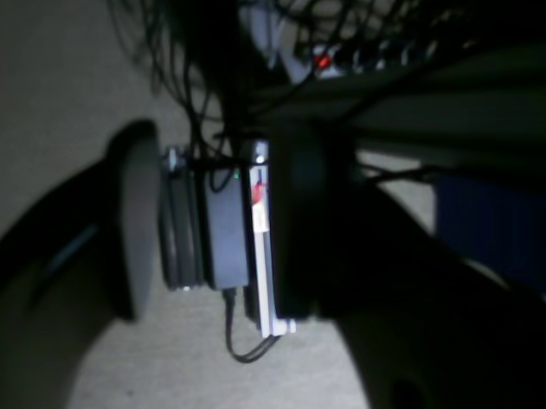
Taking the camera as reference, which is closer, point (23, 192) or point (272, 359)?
point (23, 192)

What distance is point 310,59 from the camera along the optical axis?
2.374 ft

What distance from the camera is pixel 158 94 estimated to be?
0.740 meters

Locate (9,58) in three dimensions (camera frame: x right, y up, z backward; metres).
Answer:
(-0.403, 0.223, -0.676)

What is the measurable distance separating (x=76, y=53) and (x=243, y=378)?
636 millimetres

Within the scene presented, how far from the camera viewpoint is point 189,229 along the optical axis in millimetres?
763

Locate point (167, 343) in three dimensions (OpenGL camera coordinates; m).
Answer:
(-0.191, -0.249, -0.833)

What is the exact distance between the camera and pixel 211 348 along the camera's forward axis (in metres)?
0.854

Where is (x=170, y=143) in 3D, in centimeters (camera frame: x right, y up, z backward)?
(-16.9, 10.1, -75.8)

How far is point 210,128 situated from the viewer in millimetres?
757

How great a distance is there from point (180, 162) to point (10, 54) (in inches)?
11.99

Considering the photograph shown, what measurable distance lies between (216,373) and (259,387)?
0.087 metres

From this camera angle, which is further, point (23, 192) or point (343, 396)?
point (343, 396)

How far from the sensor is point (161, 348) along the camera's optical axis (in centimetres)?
83.2

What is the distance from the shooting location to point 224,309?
0.847m

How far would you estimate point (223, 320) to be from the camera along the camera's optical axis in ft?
2.791

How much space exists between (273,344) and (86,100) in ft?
1.770

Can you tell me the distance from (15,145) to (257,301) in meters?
0.468

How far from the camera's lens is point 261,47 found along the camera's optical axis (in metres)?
0.688

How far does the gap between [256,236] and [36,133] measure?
385 mm
